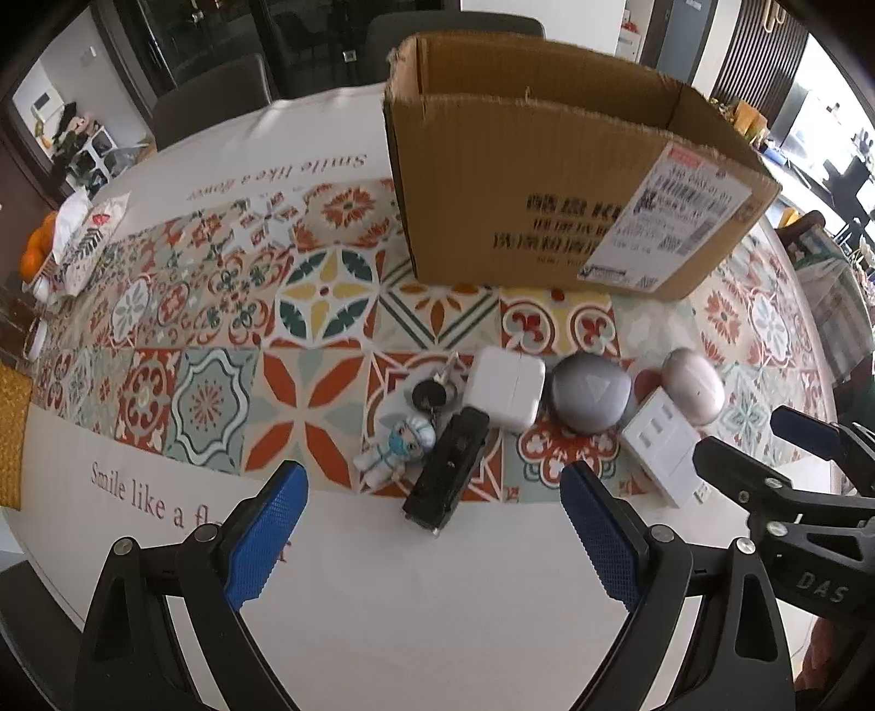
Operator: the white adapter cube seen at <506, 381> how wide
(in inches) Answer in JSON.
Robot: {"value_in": 1.7}
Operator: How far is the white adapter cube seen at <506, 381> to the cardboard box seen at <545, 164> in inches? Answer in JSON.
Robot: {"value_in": 4.7}
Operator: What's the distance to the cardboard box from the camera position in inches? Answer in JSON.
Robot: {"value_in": 5.1}
